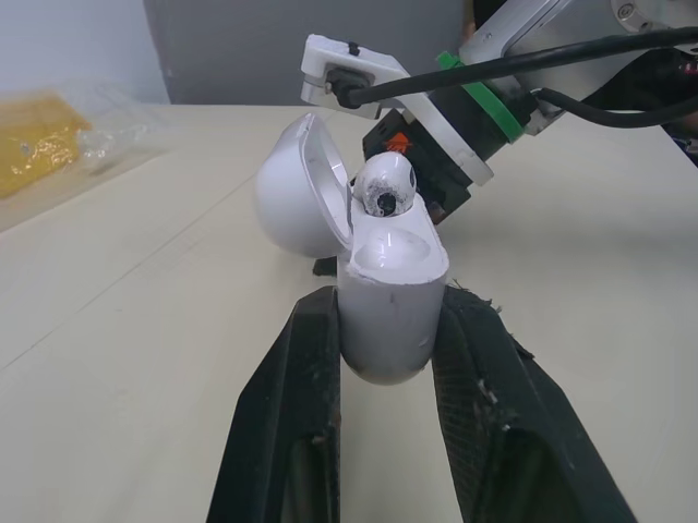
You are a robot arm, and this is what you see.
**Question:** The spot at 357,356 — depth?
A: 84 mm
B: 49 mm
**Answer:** A: 84 mm

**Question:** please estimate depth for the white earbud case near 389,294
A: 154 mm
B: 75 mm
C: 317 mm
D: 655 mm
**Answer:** B: 75 mm

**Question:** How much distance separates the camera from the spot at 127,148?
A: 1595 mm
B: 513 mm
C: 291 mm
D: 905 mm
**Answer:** B: 513 mm

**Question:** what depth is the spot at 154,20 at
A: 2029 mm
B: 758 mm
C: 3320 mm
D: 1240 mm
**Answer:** B: 758 mm

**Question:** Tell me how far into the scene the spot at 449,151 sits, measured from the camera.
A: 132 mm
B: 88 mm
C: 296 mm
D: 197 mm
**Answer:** D: 197 mm

